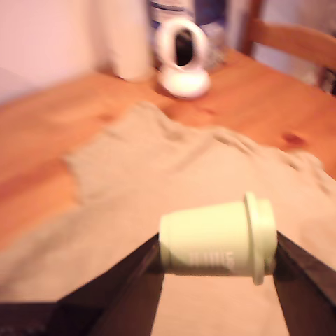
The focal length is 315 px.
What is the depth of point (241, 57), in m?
0.665
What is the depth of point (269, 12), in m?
0.822
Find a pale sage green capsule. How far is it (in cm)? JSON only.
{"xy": [219, 238], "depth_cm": 11.1}
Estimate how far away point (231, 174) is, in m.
0.416
